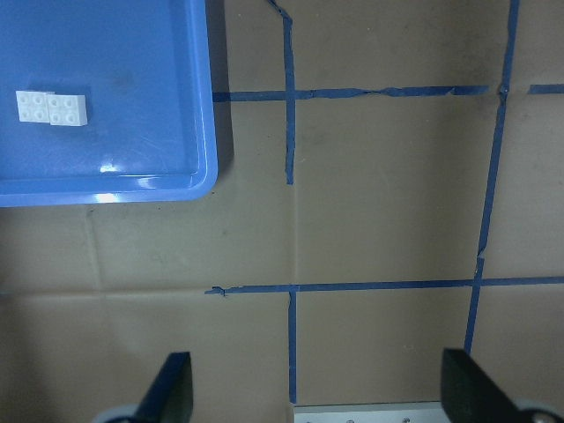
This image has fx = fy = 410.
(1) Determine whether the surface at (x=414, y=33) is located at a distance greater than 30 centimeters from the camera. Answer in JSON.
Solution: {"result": true}
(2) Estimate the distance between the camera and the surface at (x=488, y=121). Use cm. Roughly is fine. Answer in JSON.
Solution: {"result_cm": 46}
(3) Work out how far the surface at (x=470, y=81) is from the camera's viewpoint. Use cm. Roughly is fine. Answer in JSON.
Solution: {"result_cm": 45}
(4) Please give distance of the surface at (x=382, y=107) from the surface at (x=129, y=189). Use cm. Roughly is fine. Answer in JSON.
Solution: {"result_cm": 30}
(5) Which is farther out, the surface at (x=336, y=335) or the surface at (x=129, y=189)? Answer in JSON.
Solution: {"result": "surface at (x=336, y=335)"}
